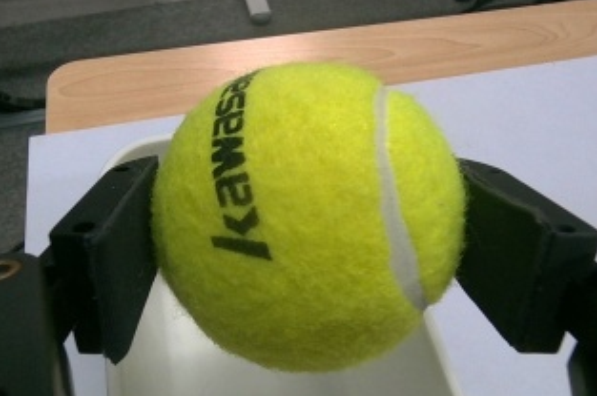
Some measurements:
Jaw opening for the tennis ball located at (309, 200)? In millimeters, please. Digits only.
66
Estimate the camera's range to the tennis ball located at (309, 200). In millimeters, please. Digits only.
72
